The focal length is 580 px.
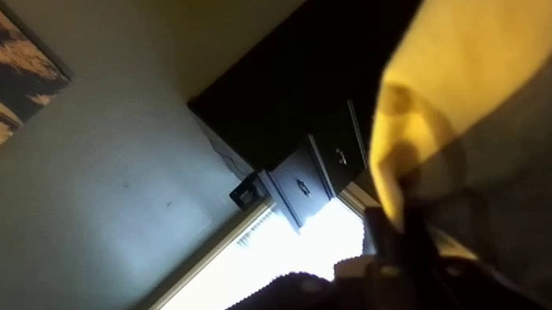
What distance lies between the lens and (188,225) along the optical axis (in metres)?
2.838

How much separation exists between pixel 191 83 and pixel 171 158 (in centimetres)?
35.7

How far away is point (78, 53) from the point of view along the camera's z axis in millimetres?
1868

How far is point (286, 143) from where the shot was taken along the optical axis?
217.8 cm

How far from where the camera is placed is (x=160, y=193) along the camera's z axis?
2.543 meters

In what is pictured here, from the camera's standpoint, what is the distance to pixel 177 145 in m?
2.458

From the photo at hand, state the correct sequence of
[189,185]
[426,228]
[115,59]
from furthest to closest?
[189,185] > [115,59] > [426,228]

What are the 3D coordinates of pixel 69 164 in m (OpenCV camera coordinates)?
(-0.742, 0.034, 2.087)

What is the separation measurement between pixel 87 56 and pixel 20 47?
22.6cm

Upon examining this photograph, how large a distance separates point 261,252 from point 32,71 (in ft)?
5.078

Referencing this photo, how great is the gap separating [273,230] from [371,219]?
286.3 cm

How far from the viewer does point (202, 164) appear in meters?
2.650

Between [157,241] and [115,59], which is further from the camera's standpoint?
[157,241]

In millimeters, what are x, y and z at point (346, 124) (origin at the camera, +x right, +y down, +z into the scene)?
(285, -121, 2333)

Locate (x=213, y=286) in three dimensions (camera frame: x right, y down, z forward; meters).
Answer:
(-0.317, 0.674, 2.917)

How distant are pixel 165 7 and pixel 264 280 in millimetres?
1469

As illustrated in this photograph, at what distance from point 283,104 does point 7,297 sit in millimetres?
1315

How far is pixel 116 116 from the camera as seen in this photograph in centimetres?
212.0

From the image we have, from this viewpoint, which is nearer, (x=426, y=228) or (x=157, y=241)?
(x=426, y=228)

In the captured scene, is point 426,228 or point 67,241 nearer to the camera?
point 426,228

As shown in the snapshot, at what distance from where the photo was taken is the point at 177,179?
8.454 feet

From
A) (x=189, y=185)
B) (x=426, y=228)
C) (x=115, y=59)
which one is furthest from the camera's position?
(x=189, y=185)

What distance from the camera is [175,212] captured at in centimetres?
270.8
